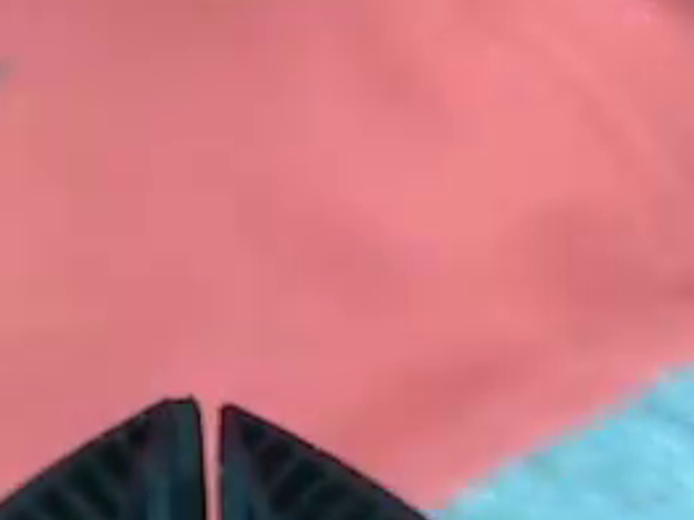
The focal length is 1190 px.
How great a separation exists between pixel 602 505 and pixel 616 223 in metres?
0.05

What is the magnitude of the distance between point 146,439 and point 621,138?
10.1cm

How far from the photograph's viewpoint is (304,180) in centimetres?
19.3

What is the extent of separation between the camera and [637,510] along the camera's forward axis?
21.6 cm

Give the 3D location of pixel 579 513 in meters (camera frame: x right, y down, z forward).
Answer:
(0.041, 0.045, 0.215)

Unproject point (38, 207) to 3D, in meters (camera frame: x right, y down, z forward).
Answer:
(-0.050, -0.009, 0.192)

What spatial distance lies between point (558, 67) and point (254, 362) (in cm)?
7.0

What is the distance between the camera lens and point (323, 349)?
7.97 inches

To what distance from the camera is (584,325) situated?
0.20 metres

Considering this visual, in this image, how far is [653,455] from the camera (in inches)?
8.35

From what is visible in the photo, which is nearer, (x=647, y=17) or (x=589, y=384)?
(x=647, y=17)

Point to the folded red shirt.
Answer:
(146,51)

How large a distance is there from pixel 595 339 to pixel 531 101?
4.3cm

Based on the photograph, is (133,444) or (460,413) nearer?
(133,444)

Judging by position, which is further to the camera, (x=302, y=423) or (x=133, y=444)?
(x=302, y=423)

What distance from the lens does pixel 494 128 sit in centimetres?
19.1

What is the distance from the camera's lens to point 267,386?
0.20 metres

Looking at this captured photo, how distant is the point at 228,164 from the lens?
0.626ft
